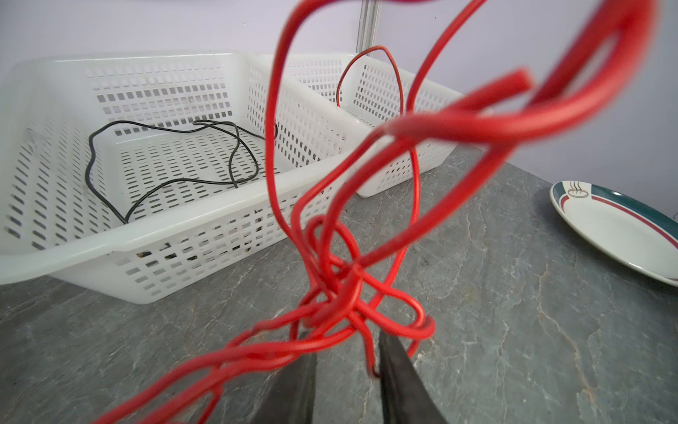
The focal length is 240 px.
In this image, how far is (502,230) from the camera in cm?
32.5

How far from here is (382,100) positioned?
50.0 centimetres

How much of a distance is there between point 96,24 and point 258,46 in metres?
0.250

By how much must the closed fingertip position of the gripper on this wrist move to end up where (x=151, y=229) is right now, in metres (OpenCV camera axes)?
(-0.099, -0.041, 0.029)

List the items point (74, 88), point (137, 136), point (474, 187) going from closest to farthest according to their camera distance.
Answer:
point (474, 187) → point (74, 88) → point (137, 136)

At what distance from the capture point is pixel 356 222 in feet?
0.984

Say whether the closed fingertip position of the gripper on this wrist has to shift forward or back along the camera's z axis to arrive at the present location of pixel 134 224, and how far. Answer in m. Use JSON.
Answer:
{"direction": "forward", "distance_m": 0.029}

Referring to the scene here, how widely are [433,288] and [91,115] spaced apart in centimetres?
46.7

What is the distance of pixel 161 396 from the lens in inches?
6.26

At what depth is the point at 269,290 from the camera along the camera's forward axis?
22.1cm

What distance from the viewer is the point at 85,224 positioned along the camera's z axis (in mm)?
195

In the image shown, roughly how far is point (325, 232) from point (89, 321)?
0.756ft

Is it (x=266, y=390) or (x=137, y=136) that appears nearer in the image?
(x=266, y=390)

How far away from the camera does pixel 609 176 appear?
1.448 ft

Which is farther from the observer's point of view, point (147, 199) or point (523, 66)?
point (523, 66)

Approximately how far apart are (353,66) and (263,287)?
48.8 cm

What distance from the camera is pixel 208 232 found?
0.166 m

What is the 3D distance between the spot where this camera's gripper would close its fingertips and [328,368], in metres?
0.109

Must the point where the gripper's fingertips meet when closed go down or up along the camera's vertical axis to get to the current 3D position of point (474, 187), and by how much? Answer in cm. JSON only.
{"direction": "up", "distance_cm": 5.6}

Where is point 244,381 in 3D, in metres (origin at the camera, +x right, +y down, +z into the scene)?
(-0.071, 0.115, 0.170)

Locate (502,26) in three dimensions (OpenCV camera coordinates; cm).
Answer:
(31.5, -33.8, 47.2)

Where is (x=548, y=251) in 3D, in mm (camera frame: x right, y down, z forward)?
(264, 51, 308)

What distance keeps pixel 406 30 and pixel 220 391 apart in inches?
28.71

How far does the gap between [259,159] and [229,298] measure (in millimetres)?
207

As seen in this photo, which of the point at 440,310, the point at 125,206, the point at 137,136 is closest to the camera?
the point at 440,310

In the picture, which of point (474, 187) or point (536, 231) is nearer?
point (474, 187)

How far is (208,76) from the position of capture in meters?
0.382
